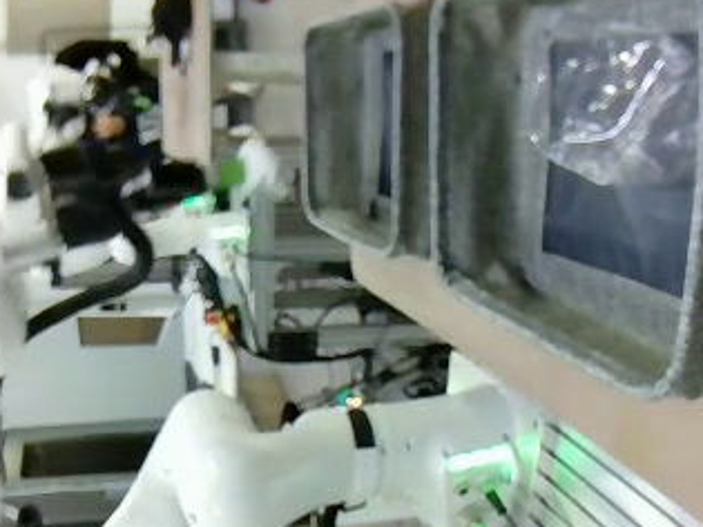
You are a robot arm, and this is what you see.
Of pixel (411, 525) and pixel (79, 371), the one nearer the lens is pixel (411, 525).
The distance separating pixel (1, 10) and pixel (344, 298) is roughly 4.0 meters.
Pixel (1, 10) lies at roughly 5.2 meters from the camera.
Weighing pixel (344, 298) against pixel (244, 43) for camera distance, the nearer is pixel (344, 298).
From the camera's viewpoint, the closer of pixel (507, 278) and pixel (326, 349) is pixel (507, 278).
